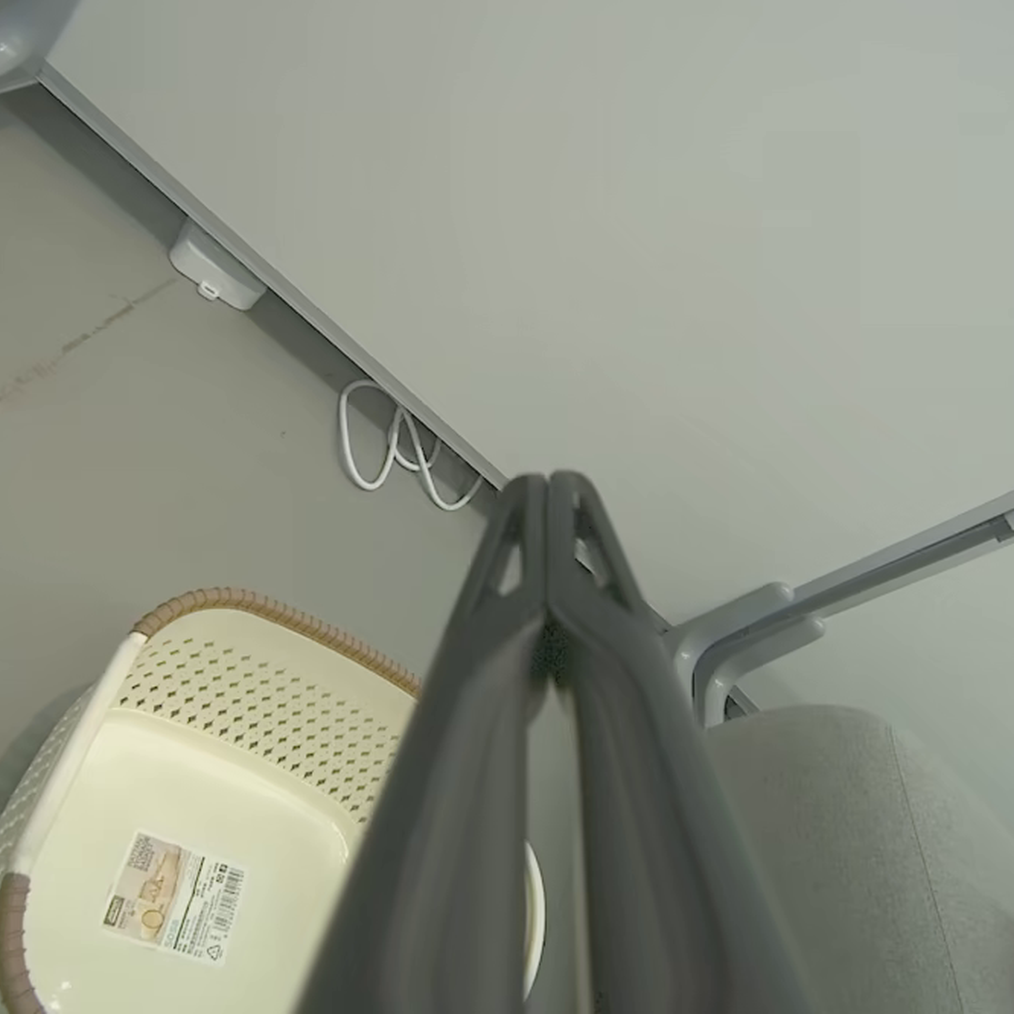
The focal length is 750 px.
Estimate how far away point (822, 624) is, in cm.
96.0
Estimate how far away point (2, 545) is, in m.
0.490
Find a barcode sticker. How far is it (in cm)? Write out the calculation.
Pixel: (178, 886)
Edges: (115, 877), (234, 920)
Span in pixels = √((234 − 115)² + (920 − 877)²) = 127 px
Real span ≈ 7.9 cm
Depth = focal length × real span ÷ span in pixels = 750 × 7.9 ÷ 127 = 46.7 cm
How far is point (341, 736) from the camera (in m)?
0.526
